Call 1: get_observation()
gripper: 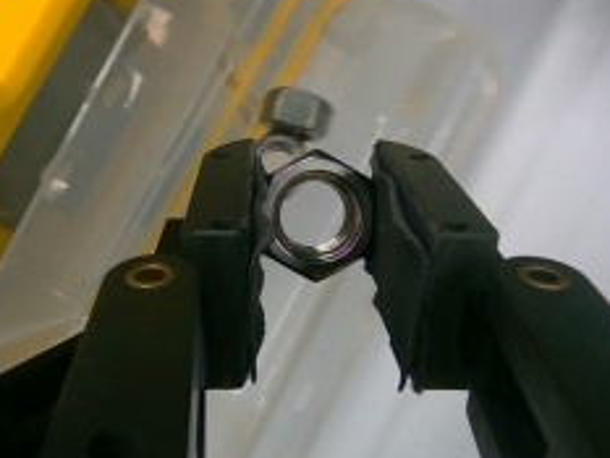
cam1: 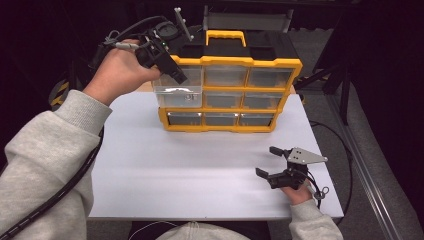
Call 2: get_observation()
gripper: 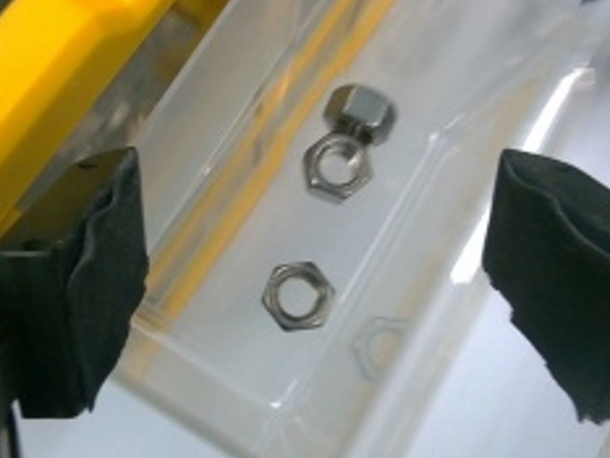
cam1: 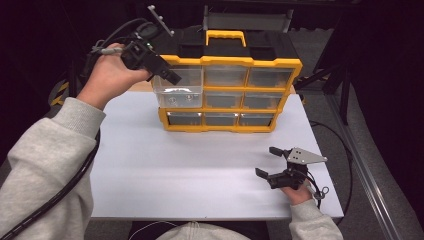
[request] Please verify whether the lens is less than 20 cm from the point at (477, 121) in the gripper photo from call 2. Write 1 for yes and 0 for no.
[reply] 0
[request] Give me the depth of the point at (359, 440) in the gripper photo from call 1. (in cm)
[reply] Roughly 41.2 cm.
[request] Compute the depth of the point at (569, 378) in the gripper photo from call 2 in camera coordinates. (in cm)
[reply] Roughly 9.3 cm.
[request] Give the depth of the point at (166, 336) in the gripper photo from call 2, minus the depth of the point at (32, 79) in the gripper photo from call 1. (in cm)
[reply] 28.2 cm.
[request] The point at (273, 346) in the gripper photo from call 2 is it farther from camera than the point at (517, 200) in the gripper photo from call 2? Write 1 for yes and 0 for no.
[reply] 1
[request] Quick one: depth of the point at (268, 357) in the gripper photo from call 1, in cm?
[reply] Roughly 41.4 cm.
